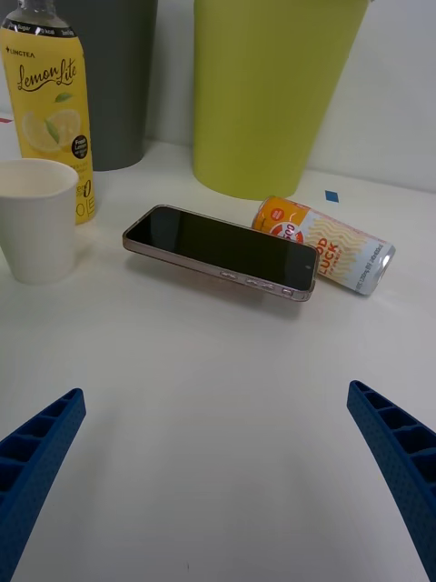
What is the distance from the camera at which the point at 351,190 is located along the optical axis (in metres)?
0.561

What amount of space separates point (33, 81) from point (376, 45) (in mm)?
464

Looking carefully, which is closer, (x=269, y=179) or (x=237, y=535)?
(x=237, y=535)

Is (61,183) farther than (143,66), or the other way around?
(143,66)

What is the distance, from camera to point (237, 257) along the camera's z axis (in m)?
0.295

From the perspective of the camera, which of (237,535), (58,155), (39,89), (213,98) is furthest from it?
(213,98)

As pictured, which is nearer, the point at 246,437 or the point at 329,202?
the point at 246,437

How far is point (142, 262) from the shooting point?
0.337m

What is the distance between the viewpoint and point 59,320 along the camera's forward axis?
266 mm

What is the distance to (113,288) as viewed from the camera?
30.2 centimetres

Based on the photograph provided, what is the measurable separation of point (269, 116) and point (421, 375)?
12.36 inches

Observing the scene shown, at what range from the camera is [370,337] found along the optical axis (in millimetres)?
299

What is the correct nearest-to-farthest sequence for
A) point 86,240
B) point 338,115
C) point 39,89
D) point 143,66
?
point 39,89
point 86,240
point 143,66
point 338,115

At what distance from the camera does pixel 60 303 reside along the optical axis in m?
0.280

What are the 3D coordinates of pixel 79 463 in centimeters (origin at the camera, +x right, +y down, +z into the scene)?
(-7.4, 9.2, 19.0)

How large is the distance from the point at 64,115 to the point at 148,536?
31.7cm

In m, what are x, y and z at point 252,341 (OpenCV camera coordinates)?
(0.028, 0.039, 0.277)

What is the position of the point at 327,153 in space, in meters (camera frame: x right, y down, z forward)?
(0.186, -0.232, 0.595)

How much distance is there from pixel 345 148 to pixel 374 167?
0.061m

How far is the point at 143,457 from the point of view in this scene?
0.645 feet

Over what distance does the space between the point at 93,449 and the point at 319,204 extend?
428 mm

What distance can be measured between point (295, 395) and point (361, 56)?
51.0 centimetres

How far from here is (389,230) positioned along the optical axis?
46.6cm
